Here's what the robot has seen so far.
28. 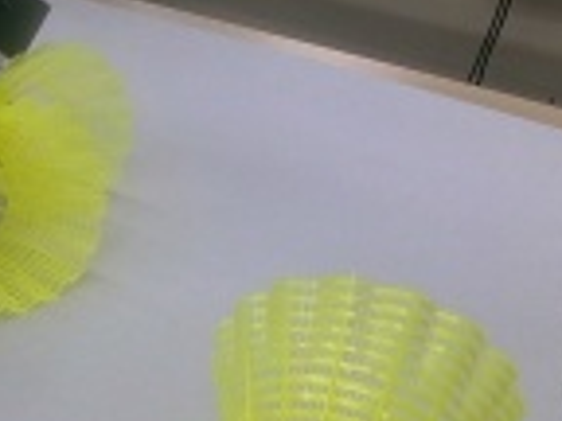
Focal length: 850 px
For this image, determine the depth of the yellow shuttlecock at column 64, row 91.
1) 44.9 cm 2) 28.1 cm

2) 28.1 cm

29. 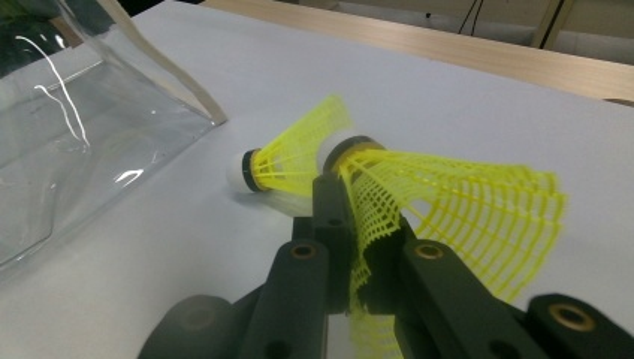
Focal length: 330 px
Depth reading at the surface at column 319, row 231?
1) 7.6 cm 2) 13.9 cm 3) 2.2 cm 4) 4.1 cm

1) 7.6 cm

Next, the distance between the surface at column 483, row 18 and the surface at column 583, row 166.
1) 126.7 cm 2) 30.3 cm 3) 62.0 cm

1) 126.7 cm

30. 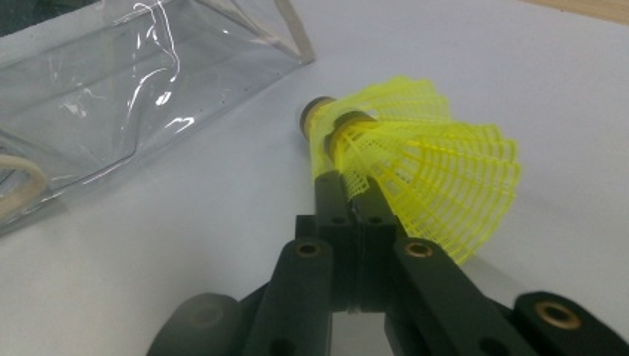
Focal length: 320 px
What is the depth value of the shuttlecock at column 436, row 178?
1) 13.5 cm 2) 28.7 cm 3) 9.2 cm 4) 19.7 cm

1) 13.5 cm

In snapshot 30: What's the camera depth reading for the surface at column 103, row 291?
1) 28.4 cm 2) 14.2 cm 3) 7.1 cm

2) 14.2 cm

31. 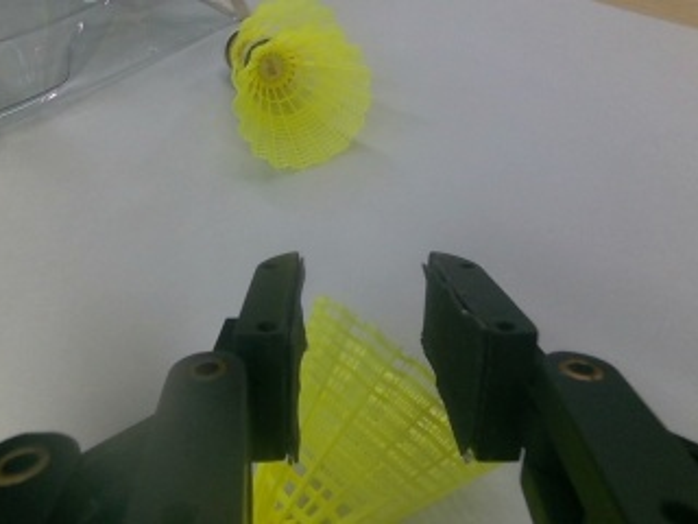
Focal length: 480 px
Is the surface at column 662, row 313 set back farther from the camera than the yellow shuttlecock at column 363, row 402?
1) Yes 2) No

1) Yes

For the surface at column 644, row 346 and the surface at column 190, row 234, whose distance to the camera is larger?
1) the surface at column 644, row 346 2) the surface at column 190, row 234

2) the surface at column 190, row 234

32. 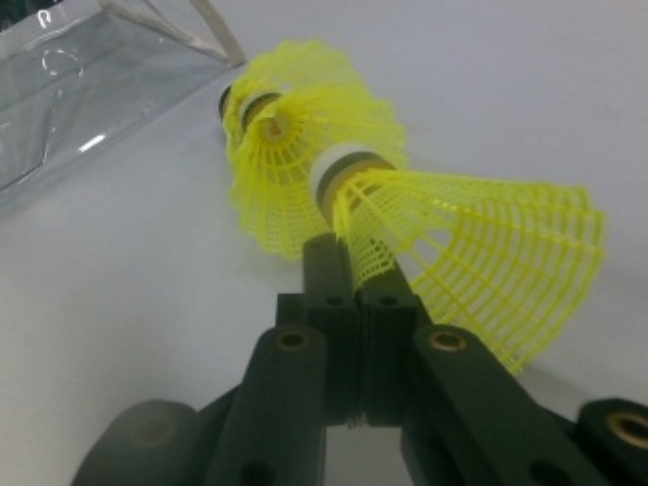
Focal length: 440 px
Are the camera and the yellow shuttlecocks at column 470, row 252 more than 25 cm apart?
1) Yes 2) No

2) No

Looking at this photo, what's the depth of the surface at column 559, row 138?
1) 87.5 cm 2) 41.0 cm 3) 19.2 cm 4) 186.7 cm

3) 19.2 cm

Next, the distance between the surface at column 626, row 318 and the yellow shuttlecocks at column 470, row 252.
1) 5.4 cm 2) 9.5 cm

1) 5.4 cm

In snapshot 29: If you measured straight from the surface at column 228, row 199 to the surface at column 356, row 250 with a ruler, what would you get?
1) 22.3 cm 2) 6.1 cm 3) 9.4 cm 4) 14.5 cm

4) 14.5 cm

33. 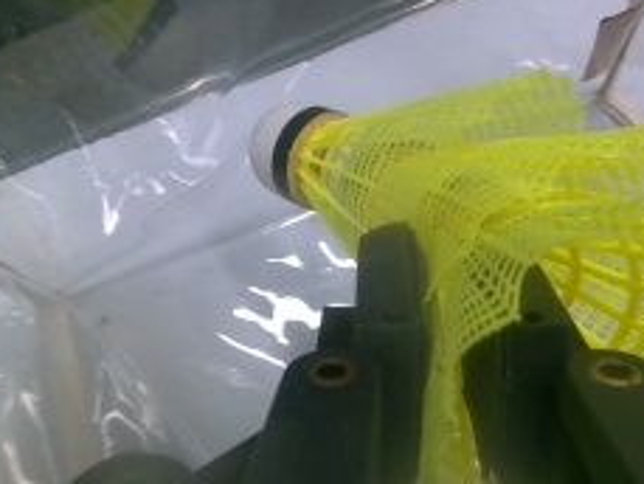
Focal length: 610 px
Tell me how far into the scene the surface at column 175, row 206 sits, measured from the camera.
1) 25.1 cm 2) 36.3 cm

1) 25.1 cm

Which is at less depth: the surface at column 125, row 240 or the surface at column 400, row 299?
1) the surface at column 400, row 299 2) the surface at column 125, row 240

1) the surface at column 400, row 299

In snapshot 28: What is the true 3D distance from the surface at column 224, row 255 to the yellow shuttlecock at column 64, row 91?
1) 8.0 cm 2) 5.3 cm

1) 8.0 cm

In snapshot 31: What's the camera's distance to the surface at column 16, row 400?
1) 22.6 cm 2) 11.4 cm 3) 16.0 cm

3) 16.0 cm

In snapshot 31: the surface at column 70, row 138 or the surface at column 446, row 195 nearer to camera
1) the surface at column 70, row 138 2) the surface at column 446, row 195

2) the surface at column 446, row 195

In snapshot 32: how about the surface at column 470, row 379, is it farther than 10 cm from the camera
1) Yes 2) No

2) No

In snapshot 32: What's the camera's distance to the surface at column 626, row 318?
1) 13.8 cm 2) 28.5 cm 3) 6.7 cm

1) 13.8 cm

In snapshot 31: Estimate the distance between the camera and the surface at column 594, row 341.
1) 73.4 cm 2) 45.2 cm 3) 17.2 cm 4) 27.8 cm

3) 17.2 cm

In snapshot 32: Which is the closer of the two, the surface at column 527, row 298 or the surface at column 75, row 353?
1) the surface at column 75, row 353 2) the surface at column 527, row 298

2) the surface at column 527, row 298

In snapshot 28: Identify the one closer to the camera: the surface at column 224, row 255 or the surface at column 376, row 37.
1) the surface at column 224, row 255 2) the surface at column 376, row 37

1) the surface at column 224, row 255

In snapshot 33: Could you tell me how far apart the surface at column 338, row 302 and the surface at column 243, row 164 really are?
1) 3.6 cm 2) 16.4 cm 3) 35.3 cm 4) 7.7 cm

4) 7.7 cm

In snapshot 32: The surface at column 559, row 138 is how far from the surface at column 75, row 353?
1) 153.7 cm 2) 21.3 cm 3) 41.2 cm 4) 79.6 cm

2) 21.3 cm

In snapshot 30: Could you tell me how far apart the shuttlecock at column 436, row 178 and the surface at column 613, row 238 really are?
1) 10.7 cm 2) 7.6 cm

2) 7.6 cm

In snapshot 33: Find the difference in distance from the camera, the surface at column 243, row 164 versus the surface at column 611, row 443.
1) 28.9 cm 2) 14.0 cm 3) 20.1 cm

3) 20.1 cm

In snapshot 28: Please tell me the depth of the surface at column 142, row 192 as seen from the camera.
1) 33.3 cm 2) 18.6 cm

1) 33.3 cm

